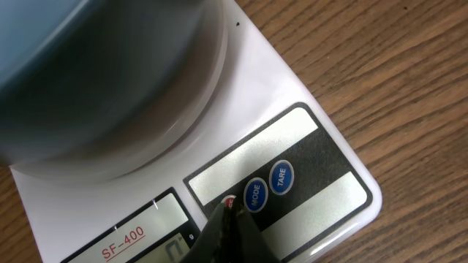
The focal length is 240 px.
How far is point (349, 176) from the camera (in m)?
0.106
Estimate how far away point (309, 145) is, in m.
0.109
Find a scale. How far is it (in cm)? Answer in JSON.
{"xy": [322, 157], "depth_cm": 10.8}
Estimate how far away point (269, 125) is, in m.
0.112
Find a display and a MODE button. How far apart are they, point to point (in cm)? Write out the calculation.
Display: pixel (145, 234), depth ≈ 11.0 cm
MODE button: pixel (254, 195), depth ≈ 10.8 cm
Gap across the image ≈ 5.4 cm
Depth gap = 11.0 − 10.8 = 0.2 cm
Distance = √(gap across the image² + depth gap²) = √(5.4² + 0.2²) = 5.4 cm
